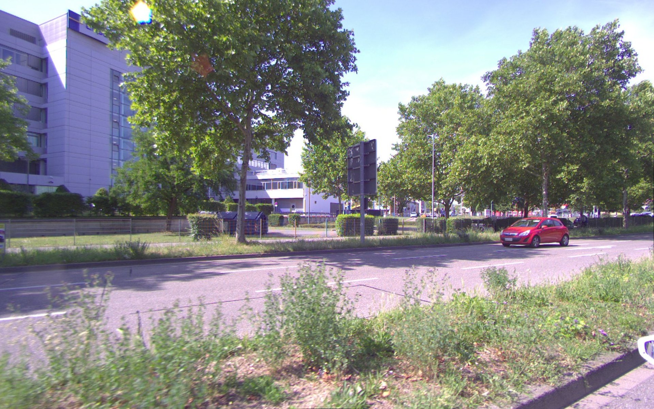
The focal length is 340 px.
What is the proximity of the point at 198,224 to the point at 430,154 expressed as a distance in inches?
987

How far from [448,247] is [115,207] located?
28.9m

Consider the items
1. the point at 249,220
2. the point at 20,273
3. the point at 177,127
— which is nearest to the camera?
the point at 20,273

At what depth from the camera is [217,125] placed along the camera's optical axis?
16410mm

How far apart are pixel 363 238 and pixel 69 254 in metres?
12.7

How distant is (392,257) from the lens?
11548mm

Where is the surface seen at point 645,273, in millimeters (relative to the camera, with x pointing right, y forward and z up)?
(5805, 6150, -1163)

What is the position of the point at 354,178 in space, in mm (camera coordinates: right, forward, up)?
(1370, 18381, 1501)

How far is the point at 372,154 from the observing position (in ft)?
55.2

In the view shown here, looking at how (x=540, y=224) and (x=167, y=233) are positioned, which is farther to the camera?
(x=167, y=233)

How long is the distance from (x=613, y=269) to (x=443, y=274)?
10.7 feet

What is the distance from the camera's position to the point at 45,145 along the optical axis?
49728 millimetres

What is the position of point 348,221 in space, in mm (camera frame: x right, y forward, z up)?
(1531, 26360, -1074)

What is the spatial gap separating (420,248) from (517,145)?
14.3 metres

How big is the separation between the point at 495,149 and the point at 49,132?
5935 cm

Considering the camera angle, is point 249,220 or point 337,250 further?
point 249,220

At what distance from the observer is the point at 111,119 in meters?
54.5

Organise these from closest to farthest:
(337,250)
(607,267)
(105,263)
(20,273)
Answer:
(607,267) → (20,273) → (105,263) → (337,250)

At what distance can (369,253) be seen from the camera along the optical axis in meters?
13.0

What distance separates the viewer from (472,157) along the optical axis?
26.4m

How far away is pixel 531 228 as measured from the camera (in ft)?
54.9

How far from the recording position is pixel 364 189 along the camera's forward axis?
1739cm

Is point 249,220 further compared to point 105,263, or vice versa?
point 249,220
